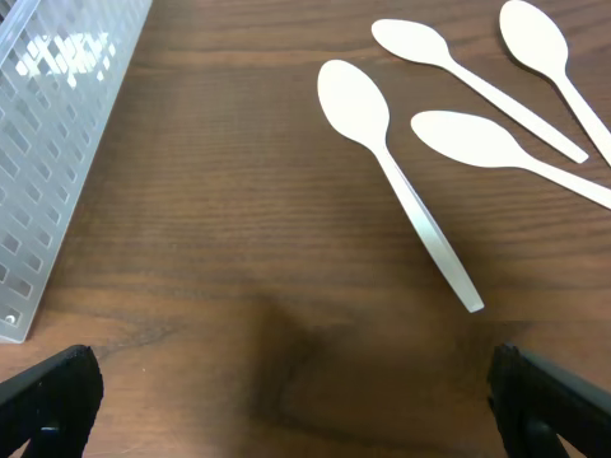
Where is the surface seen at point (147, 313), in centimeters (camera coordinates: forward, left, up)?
(19.6, 7.7, -4.1)

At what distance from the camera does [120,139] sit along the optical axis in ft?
0.833

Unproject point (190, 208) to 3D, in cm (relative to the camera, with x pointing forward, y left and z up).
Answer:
(22.6, 6.4, 1.2)

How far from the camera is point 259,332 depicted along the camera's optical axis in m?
0.190

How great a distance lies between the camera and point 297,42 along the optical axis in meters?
0.295

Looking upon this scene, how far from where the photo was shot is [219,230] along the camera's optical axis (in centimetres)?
21.8

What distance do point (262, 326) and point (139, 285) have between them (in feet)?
0.219

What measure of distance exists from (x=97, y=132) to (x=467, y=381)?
0.246 m

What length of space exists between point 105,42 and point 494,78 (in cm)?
25.1

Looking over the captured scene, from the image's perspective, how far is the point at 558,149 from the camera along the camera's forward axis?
0.238 meters

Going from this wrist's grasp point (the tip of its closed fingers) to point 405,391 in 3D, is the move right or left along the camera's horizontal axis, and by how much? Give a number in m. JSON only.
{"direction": "right", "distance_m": 0.047}

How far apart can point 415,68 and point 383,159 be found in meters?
0.083

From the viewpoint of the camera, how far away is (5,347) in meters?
0.189

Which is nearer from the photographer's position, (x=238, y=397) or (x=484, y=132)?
(x=238, y=397)

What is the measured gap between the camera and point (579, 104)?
0.254 m

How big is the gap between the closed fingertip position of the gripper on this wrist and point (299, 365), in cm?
9.2

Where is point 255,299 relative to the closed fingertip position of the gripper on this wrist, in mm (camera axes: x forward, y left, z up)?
(104, 20, 0)

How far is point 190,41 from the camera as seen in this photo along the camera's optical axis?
30.1 cm

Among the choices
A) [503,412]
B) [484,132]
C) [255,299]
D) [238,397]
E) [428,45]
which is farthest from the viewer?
[428,45]

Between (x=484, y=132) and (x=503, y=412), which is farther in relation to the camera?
(x=484, y=132)

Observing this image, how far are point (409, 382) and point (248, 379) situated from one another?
0.069 m

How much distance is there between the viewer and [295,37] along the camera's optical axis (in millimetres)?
298

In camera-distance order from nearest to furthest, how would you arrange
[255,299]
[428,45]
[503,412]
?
[503,412]
[255,299]
[428,45]

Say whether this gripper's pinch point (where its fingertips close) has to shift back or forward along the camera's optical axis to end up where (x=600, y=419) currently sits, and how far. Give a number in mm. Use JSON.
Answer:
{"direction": "back", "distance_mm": 30}

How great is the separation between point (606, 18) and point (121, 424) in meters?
0.389

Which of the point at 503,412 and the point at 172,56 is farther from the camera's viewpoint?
the point at 172,56

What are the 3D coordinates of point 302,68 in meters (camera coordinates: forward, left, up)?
(0.282, 0.002, 0.110)
